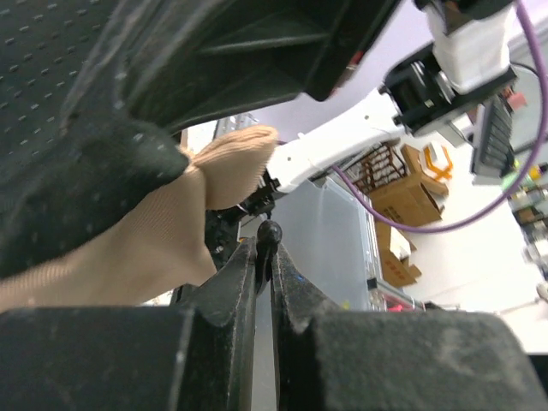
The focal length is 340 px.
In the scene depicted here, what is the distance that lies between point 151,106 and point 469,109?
16.90 inches

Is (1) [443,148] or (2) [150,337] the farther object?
(1) [443,148]

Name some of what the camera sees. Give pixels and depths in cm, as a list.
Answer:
- thin black pole (270, 232): 13.2 cm

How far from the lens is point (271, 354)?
1.816 feet

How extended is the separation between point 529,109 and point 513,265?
1.384 meters

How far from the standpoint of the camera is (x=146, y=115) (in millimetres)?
80

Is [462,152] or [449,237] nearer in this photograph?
[449,237]

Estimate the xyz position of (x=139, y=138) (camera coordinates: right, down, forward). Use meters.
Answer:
(-0.028, -0.015, 0.073)

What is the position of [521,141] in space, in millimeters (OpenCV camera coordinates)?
(1921, -505, 2502)

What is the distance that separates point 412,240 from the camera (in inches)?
93.74

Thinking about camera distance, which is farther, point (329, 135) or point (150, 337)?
point (329, 135)

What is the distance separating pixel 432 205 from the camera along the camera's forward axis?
2.183 metres

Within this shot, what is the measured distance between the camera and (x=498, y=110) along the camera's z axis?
27.04 inches

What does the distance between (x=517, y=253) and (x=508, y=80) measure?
2015 mm

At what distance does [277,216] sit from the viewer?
28.75 inches

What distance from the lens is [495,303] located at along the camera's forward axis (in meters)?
1.873

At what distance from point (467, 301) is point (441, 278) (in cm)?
20.7

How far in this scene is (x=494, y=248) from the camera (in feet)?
6.633
